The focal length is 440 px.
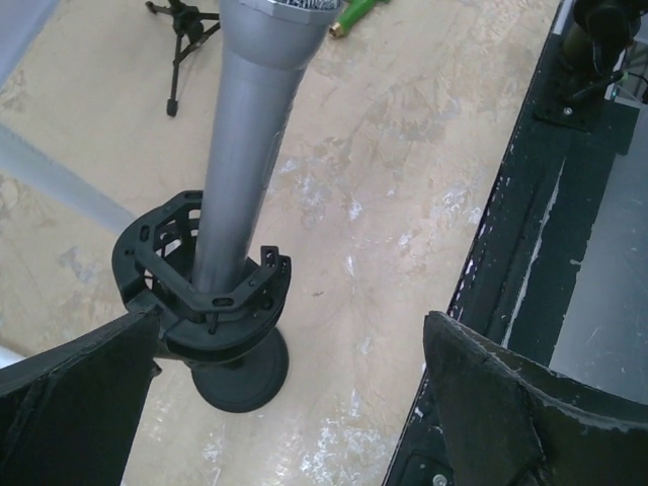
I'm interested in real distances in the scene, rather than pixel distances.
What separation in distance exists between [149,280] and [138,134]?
0.407 meters

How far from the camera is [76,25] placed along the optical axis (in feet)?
2.136

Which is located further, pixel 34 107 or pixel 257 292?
pixel 34 107

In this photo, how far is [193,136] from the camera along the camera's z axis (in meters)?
0.577

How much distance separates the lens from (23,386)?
0.259 feet

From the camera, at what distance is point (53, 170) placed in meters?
0.295

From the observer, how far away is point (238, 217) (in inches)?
9.04

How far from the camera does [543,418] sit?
7.2 cm

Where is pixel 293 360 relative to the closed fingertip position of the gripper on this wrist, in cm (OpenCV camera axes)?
(-2.4, 10.6, 33.7)

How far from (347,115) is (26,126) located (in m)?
0.457

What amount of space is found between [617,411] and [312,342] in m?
0.433

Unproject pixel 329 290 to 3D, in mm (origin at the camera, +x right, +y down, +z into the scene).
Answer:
(6, 54, 504)

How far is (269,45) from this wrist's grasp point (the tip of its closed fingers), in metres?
0.101

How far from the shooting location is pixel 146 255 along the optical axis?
23.8 centimetres

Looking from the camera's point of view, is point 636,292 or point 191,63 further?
point 191,63

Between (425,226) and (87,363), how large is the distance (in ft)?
1.493

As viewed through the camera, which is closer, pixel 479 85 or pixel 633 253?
pixel 633 253

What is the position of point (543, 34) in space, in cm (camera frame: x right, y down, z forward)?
(28.7, -27.2, 57.3)

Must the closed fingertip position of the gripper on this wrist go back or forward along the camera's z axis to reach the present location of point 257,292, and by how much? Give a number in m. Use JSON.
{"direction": "forward", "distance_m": 0.091}

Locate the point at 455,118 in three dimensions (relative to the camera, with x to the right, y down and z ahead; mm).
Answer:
(164, -156, 550)

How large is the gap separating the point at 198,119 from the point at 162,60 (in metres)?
0.120

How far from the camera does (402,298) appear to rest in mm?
494

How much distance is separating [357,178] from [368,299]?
0.490ft

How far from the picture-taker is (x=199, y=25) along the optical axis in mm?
560

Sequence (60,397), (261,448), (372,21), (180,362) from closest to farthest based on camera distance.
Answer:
(60,397) → (261,448) → (180,362) → (372,21)

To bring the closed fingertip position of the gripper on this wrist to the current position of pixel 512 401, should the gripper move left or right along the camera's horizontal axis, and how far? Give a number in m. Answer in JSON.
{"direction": "right", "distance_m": 0.047}

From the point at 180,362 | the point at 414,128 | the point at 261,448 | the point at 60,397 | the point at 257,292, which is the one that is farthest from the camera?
the point at 414,128
